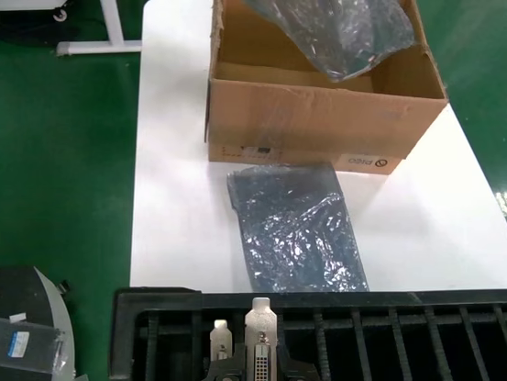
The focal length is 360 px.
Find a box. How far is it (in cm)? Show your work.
Position in the image: (274, 110)
Edge pixels: (209, 86), (443, 86)
Size in pixels = 443 − 209 = 234 px
Actual size ≈ 31.3 cm
Distance from the camera = focal length × actual size ÷ size in pixels = 360 × 31.3 ÷ 234 = 48.2 cm
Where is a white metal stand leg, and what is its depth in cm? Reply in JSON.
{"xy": [115, 45], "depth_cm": 161.5}
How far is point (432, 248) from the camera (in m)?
0.551
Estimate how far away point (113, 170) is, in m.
1.344
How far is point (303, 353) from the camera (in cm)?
37.8
